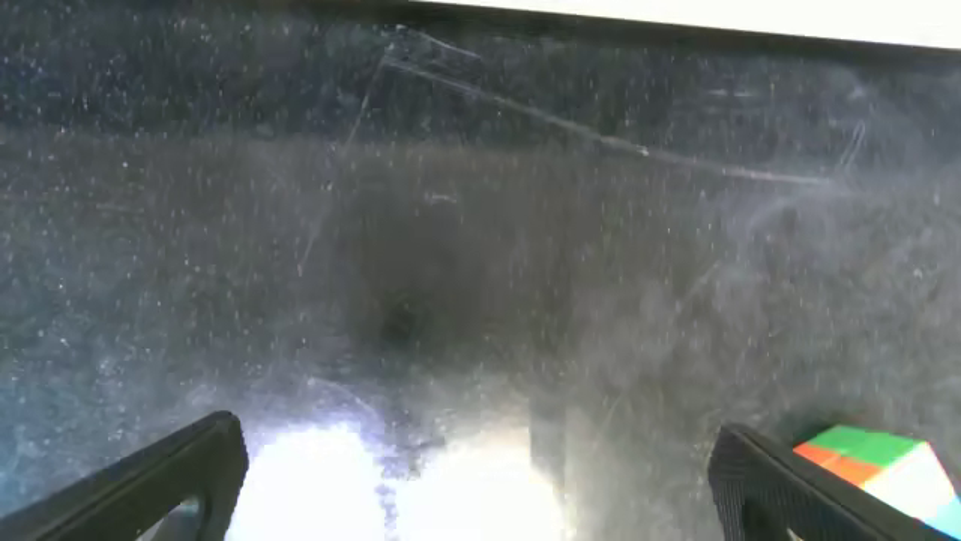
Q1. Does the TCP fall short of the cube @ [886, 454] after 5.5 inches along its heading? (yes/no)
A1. no

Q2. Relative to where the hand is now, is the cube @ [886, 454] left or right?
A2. right

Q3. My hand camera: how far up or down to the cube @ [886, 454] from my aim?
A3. 4.2 inches down

